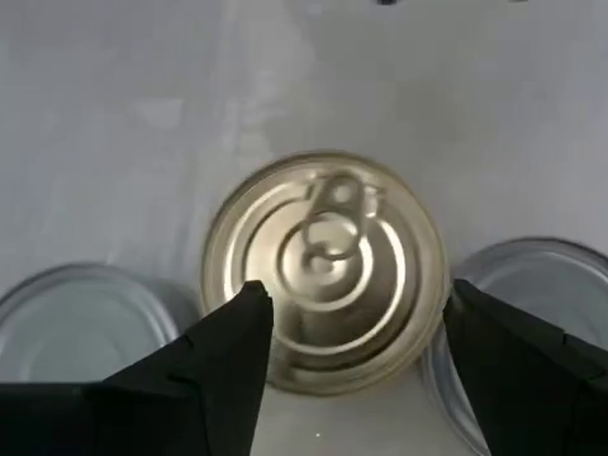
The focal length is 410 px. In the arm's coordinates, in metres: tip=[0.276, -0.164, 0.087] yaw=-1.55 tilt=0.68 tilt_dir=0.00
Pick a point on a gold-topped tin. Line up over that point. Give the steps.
Gold-topped tin: at (326, 269)
Going straight down, the gripper lands at: (347, 320)
Gap right in the picture ≈ -0.008 m
Gap up in the picture ≈ 0.019 m
Picture right, in the arm's axes = (cos(yaw), sin(yaw)) = (cos(-1.55), sin(-1.55)) = (0.021, -1.000)
Picture up, in the arm's axes = (-sin(yaw), cos(yaw)) = (1.000, 0.021)
Move = gap right × picture right + gap up × picture up = -0.008 × (0.021, -1.000) + 0.019 × (1.000, 0.021) = (0.019, 0.008) m
Target = tip + move = (0.276, -0.164) + (0.019, 0.008) = (0.295, -0.156) m
Distance to move = √(0.019² + 0.008²) = 0.021 m
Lined up already (within 0.02 m)? 0.021 ≥ 0.02, so no
